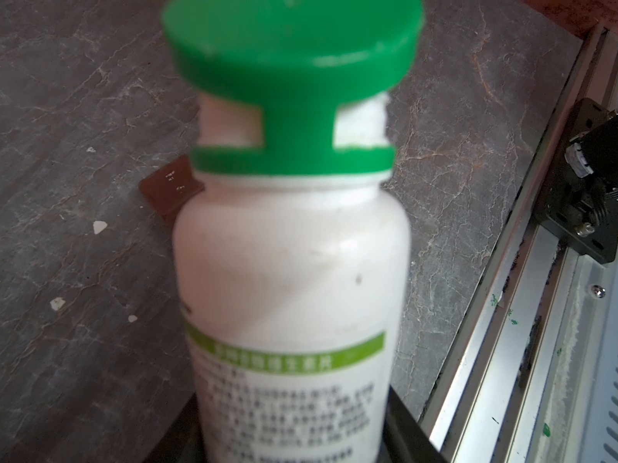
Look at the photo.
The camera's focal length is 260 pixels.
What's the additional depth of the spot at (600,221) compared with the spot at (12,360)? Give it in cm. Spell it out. twelve centimetres
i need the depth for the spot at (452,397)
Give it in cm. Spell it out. eighteen centimetres
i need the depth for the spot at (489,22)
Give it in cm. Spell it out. thirty-seven centimetres
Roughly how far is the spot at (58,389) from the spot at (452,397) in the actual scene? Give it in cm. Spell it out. twenty-four centimetres
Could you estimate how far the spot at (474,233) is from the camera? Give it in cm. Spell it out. twenty-three centimetres
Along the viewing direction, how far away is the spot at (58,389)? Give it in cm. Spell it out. thirteen centimetres
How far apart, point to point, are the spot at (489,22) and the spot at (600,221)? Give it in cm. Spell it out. twenty-eight centimetres
